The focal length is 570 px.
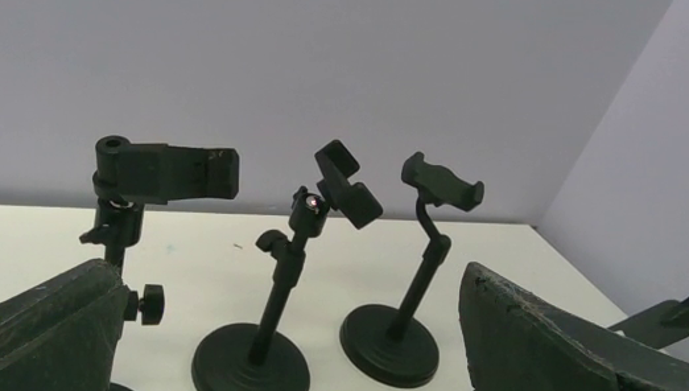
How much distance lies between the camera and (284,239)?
1.529ft

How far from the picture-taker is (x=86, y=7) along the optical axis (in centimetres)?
56.3

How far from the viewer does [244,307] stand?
2.016 ft

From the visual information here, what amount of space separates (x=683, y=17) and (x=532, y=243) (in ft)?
1.323

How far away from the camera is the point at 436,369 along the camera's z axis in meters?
0.617

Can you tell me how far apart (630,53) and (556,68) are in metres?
0.138

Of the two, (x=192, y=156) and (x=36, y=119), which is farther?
(x=36, y=119)

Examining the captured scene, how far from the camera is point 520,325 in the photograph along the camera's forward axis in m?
0.105

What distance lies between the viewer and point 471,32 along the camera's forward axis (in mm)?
773

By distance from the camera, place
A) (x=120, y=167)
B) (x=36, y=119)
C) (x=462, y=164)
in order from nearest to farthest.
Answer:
(x=120, y=167)
(x=36, y=119)
(x=462, y=164)

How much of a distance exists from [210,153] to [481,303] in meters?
0.210

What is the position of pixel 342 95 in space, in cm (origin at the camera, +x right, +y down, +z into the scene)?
(-0.4, -12.9, 74.8)

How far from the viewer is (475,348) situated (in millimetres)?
132

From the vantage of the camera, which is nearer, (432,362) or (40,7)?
(40,7)

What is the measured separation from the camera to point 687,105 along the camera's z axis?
0.862 m

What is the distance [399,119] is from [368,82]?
8.2 centimetres

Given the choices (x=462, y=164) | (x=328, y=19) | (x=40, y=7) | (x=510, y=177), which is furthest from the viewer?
(x=510, y=177)

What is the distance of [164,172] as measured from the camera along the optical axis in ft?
0.928

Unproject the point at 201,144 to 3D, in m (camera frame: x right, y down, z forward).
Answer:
(-0.179, -0.063, 0.704)

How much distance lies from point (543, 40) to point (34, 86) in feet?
2.176

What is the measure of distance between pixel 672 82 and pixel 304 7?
58.1 cm

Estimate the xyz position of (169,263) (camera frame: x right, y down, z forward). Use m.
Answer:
(-0.198, 0.077, 0.633)

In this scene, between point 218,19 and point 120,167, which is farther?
point 218,19
